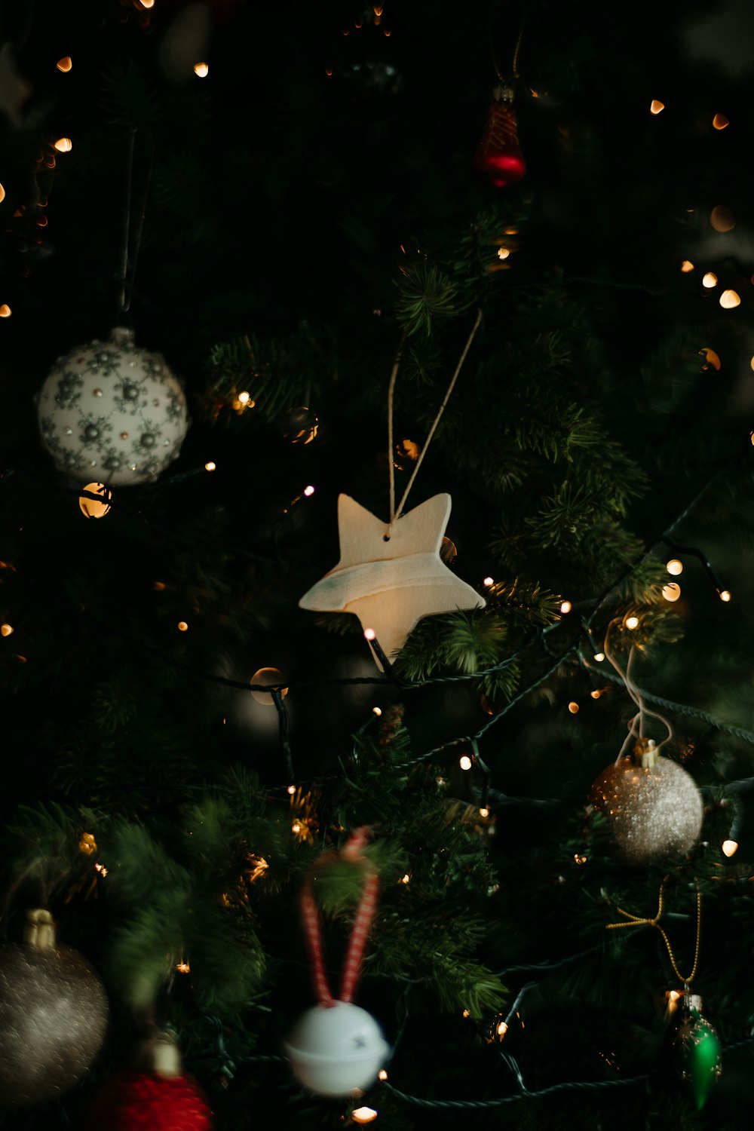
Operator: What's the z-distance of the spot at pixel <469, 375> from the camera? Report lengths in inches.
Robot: 29.7 in.
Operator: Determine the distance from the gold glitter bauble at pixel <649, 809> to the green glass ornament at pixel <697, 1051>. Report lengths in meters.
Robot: 0.118 m.
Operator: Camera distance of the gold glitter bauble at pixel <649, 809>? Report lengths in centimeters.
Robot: 72.1 cm.
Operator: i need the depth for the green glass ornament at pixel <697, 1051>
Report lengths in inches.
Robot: 26.9 in.
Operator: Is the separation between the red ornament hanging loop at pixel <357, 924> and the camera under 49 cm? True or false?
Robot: False.
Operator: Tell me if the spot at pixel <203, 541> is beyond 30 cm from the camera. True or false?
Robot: True.
